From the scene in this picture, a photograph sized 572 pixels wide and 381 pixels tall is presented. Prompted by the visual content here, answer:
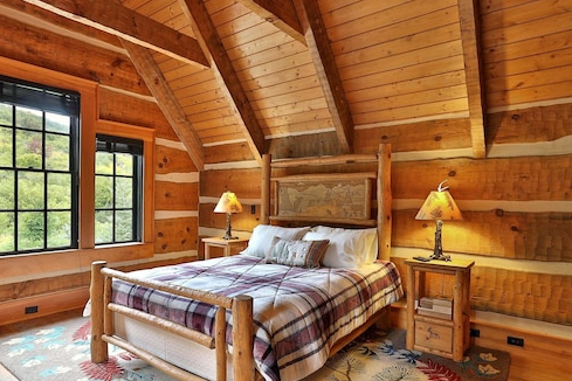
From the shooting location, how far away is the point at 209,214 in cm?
529

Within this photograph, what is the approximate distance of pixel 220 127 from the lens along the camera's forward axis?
488cm

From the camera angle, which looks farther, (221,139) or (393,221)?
(221,139)

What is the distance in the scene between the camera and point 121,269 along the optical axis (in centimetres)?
435

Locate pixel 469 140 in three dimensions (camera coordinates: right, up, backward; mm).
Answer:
(1636, 439, -3459)

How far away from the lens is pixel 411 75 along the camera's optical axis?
11.1 feet

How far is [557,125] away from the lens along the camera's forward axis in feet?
10.2

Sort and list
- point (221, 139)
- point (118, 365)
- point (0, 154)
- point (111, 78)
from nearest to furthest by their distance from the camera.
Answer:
1. point (118, 365)
2. point (0, 154)
3. point (111, 78)
4. point (221, 139)

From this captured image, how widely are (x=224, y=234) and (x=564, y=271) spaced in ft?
12.1

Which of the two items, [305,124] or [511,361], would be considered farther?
[305,124]

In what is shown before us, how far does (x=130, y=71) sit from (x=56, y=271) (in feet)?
8.19

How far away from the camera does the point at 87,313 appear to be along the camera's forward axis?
2.67m

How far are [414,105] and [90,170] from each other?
3.46 metres

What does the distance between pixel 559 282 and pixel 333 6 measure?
287 centimetres

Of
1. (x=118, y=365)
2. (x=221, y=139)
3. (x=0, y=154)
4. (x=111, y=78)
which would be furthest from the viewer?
(x=221, y=139)

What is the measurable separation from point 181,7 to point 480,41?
8.78ft

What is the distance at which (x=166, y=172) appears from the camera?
489 cm

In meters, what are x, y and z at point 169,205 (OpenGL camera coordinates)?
(-1.62, -0.20, -4.93)

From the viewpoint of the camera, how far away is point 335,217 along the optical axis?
4045 millimetres

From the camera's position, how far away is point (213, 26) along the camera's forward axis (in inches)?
149

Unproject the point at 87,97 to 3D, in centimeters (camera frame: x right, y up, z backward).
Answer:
(-220, 103, -394)

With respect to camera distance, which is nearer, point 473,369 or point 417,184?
point 473,369

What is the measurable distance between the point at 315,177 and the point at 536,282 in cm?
222
